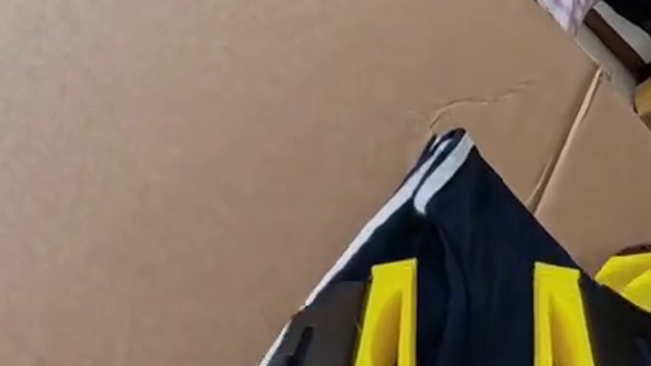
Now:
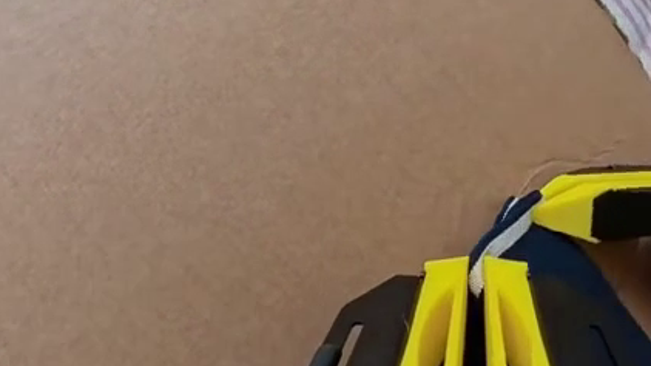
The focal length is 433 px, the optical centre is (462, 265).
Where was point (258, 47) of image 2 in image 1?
[209, 49]
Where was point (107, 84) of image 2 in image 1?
[107, 87]
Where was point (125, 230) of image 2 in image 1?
[127, 176]
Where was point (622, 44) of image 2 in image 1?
[532, 3]
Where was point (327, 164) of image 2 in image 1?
[265, 120]
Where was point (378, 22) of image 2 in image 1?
[298, 18]
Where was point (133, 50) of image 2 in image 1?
[122, 63]
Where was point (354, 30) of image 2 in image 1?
[279, 27]
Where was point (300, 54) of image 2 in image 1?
[240, 50]
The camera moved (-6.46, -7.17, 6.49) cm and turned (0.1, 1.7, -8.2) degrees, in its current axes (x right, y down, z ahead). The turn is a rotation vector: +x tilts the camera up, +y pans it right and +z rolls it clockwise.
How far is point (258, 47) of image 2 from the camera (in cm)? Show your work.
Same point in image 1: (209, 49)
Lens distortion: too large to triangulate
Depth by eye: about 20.5 cm
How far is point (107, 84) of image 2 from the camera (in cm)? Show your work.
Same point in image 1: (107, 87)
Lens distortion: too large to triangulate
Depth by eye: about 15.6 cm
